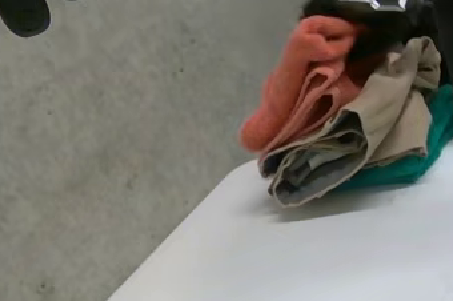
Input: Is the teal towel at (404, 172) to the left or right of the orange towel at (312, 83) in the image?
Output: Right
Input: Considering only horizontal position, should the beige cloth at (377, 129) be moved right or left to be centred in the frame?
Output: Left
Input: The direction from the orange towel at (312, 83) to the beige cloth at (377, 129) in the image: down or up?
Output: Down
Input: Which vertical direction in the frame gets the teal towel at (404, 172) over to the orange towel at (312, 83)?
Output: Up
